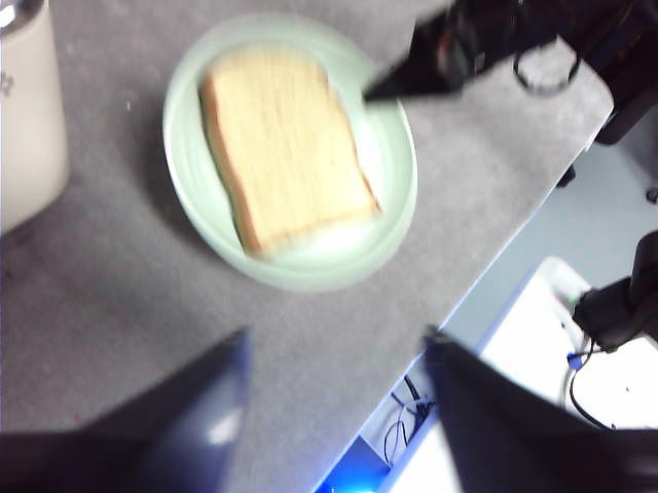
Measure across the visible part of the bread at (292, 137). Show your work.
Actual span: about 12.4 cm
Edge pixels: (217, 164), (347, 119)
Apparent span = sqrt((347 - 217)^2 + (164 - 119)^2) = 138 px
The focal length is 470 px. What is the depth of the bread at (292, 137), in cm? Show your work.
Depth = focal length * actual span / apparent span = 470 * 12.4 / 138 = 42.2 cm
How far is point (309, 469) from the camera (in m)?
0.337
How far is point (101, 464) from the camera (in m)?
0.062
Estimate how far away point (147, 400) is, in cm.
8.9
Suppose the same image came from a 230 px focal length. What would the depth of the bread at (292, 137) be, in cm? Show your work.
Depth = focal length * actual span / apparent span = 230 * 12.4 / 138 = 20.7 cm
